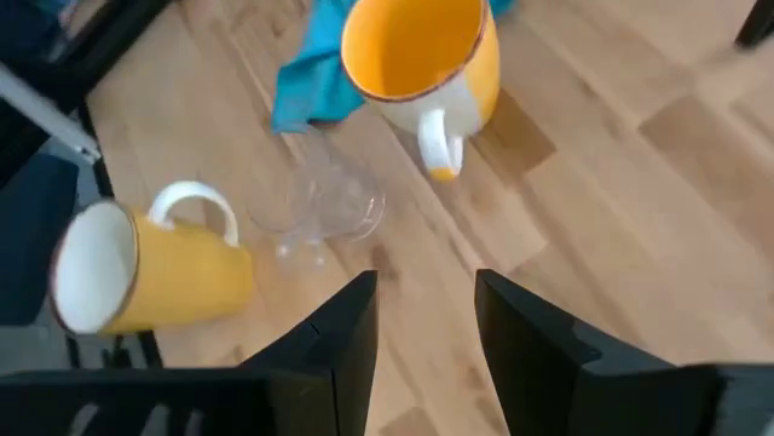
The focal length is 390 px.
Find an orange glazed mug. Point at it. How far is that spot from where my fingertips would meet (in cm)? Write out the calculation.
Where the fingertips would meet: at (433, 285), depth ~ 10.9 cm
Orange glazed mug: at (149, 273), depth ~ 25.6 cm
Forward = object depth - fingertip depth = 25.6 - 10.9 = 14.7 cm
Right of the fingertips ~ -17.2 cm
Down from the fingertips ~ 1.8 cm
Total distance = sqrt(forward**2 + right**2 + down**2) = sqrt(14.7**2 + (-17.2)**2 + 1.8**2) = 22.7 cm
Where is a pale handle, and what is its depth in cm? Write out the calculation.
Location: (439, 144)
Edges: (441, 109), (441, 179)
Apparent size = 179 - 109 = 70 px
Physical size ~ 4.0 cm
Distance from the camera = focal length * physical size / apparent size = 390 * 4.0 / 70 = 22.3 cm
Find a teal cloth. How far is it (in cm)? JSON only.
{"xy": [318, 97], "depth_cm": 34.2}
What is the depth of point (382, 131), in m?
0.329
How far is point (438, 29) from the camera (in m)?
0.240
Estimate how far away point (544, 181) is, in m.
0.270
